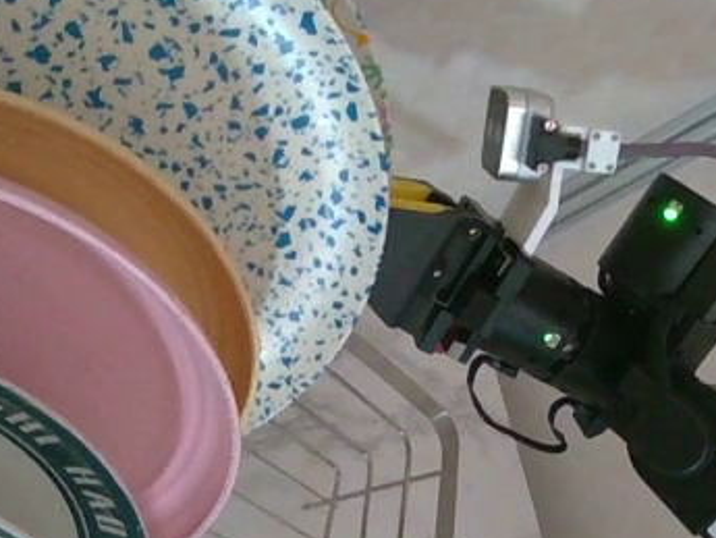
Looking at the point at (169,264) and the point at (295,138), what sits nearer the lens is the point at (169,264).
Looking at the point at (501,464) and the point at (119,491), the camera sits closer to the point at (119,491).
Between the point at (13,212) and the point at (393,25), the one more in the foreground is the point at (13,212).
